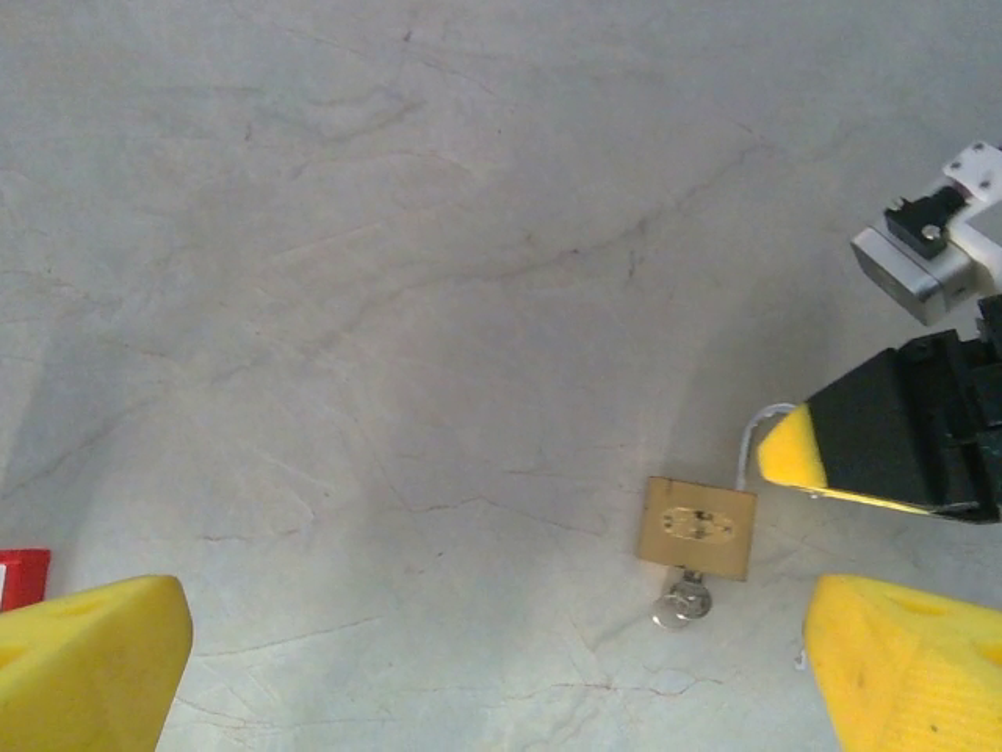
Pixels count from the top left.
Q: What's the minimum gripper opening that fits around the small silver key at pixel [683, 600]? Roughly is fine.
A: 2 cm
Q: Work out how long the small silver key at pixel [683, 600] is. Roughly is fine.
A: 3 cm
Q: Give me the direct distance from the square brass padlock at pixel [697, 527] to the grey table at pixel [392, 234]. Roughly is fine.
A: 22 cm
Q: Find the depth of the grey table at pixel [392, 234]. Roughly is fine.
A: 34 cm
Q: Report the depth value at the small silver key at pixel [683, 600]. Roughly is fine.
A: 28 cm
